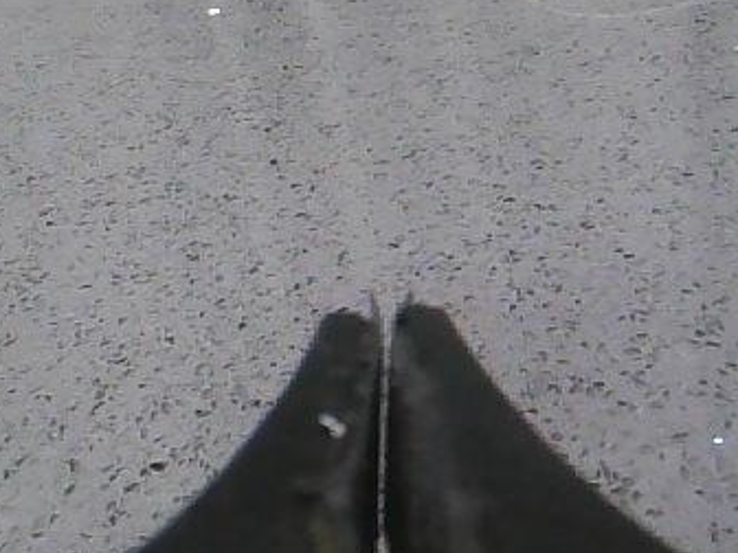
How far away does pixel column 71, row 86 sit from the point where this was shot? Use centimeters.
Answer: 39.4 cm
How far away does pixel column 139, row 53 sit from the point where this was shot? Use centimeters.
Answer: 41.0 cm
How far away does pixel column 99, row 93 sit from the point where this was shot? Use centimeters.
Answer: 38.4 cm
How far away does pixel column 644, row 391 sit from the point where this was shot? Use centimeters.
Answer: 21.3 cm
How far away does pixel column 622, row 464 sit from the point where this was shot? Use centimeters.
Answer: 20.0 cm
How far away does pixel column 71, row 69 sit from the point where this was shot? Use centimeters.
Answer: 40.9 cm
